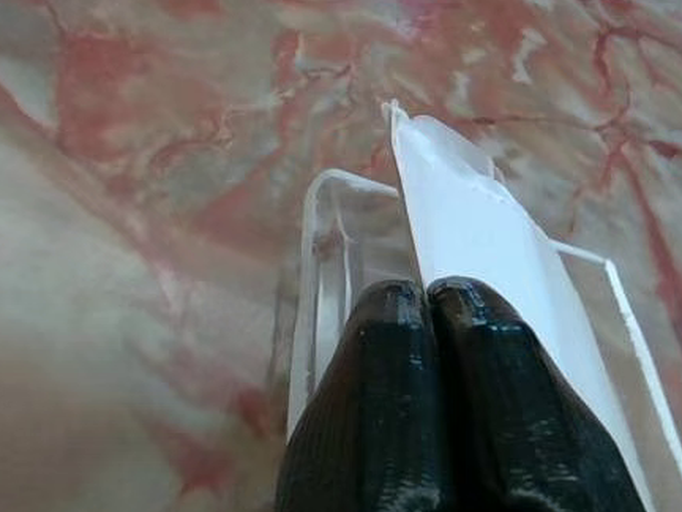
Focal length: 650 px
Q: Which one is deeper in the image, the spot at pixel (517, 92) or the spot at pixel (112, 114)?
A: spot at pixel (517, 92)
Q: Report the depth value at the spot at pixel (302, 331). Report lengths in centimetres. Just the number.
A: 16.8
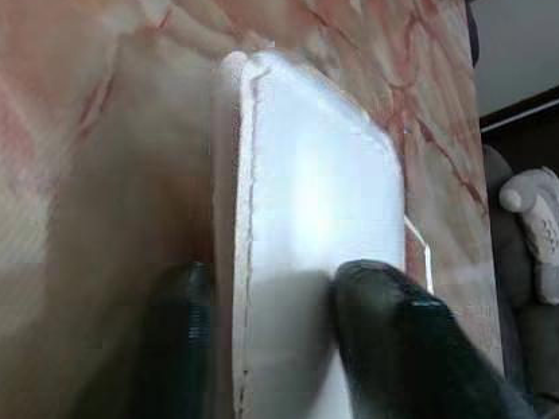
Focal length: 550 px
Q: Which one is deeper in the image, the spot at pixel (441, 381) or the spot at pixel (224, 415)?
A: spot at pixel (224, 415)
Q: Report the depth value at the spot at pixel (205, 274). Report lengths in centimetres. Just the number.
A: 9.2
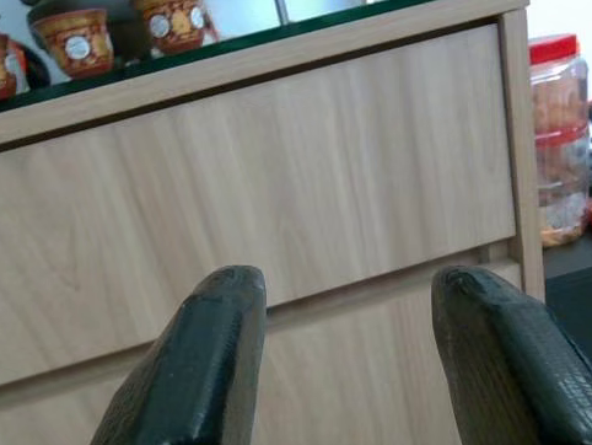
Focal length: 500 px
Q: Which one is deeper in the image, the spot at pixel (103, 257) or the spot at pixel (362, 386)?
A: spot at pixel (362, 386)
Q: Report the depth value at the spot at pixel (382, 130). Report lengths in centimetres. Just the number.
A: 33.3
